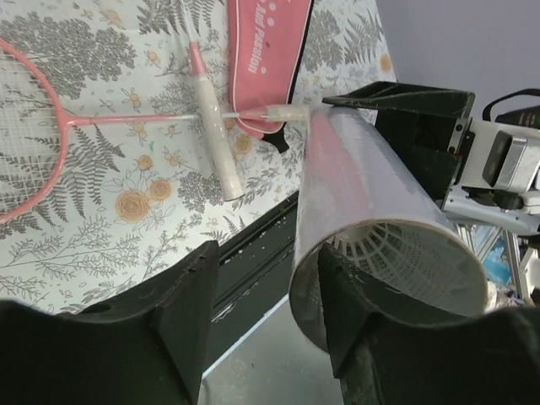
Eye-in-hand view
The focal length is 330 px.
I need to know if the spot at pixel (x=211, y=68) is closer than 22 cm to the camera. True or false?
False
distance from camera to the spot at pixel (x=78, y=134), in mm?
371 mm
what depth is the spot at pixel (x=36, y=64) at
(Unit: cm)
34.5 cm
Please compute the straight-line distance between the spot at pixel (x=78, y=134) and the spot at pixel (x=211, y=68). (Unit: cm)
20.0 cm
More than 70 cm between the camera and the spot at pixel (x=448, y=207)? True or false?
False
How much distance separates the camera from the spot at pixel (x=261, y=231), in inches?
21.0 in
